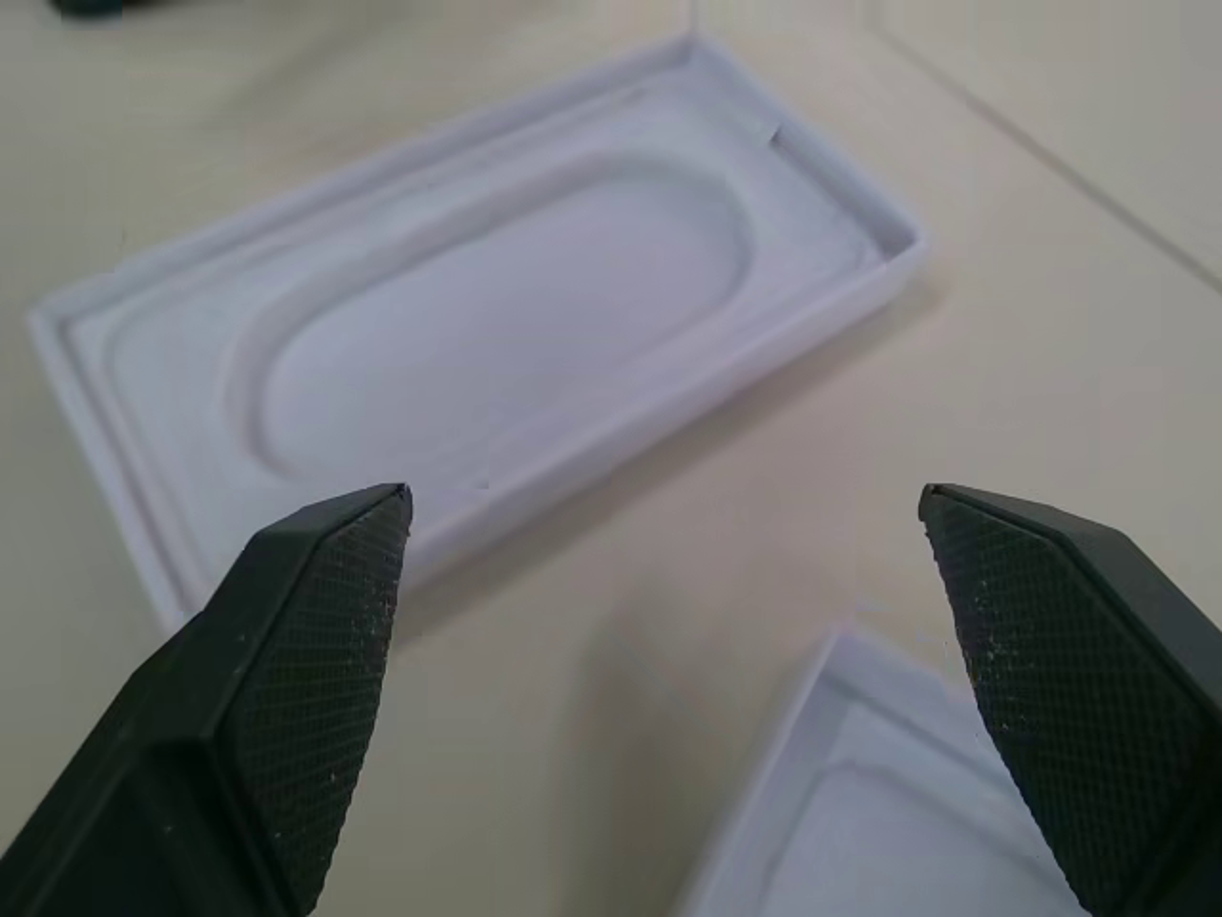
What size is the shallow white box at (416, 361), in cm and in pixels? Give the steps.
True size ≈ 19.3 cm
Endpoints: (106, 492), (861, 174)
Size in pixels = √((861 - 106)² + (492 - 174)²) = 819 px
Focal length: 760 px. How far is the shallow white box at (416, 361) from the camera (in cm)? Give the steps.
Distance from the camera = focal length · true size / size in pixels = 760 · 19.3 / 819 = 17.9 cm
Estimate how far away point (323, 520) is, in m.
0.081
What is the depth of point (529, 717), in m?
0.138
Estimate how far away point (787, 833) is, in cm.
12.7
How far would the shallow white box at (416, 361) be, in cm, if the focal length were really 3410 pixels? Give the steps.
Distance from the camera = focal length · true size / size in pixels = 3410 · 19.3 / 819 = 80.4 cm
